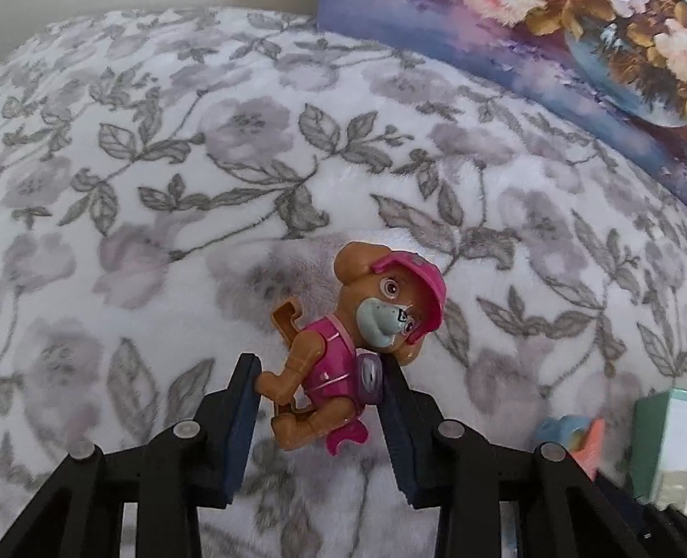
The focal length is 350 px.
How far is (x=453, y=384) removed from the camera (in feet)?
0.53

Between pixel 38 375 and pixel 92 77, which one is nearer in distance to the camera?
pixel 38 375

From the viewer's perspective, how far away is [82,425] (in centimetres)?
12.6

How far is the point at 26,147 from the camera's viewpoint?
0.19m

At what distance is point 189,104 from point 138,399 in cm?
20.6

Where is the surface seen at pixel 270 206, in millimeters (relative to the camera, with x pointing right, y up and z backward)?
(-40, 40, -188)

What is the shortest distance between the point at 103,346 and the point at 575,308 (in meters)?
0.27

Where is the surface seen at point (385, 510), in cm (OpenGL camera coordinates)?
(2.1, -10.3, -13.2)

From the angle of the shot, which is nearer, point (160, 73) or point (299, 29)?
point (160, 73)

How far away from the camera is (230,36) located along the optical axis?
268 millimetres

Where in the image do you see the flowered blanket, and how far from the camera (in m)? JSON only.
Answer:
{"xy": [144, 224], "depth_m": 0.175}

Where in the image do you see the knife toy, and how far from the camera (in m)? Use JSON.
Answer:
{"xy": [574, 437], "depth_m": 0.129}

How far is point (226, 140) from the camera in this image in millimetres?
207

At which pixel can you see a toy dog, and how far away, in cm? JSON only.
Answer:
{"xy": [373, 316], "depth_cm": 11.3}

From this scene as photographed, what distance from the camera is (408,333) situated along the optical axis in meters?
0.12

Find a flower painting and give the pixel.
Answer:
[574,23]

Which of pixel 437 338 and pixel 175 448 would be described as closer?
pixel 175 448

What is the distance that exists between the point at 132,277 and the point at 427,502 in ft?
0.55

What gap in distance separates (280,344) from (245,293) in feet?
0.10

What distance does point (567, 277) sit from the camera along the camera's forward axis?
193 millimetres

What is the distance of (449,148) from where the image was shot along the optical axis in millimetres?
225
